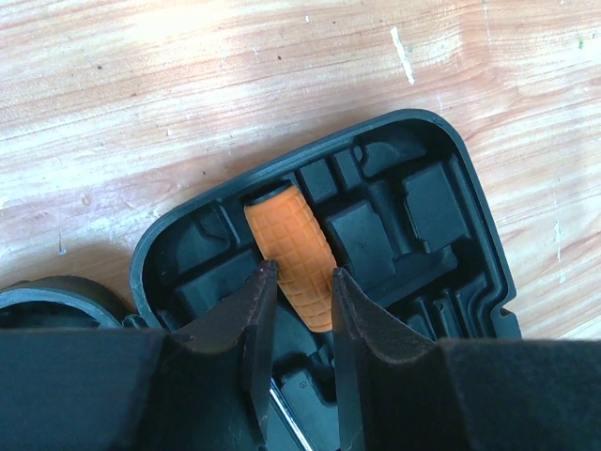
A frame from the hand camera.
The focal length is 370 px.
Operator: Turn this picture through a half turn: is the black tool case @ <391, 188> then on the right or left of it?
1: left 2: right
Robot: 1
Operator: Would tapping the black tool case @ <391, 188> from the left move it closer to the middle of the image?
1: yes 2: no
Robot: 2
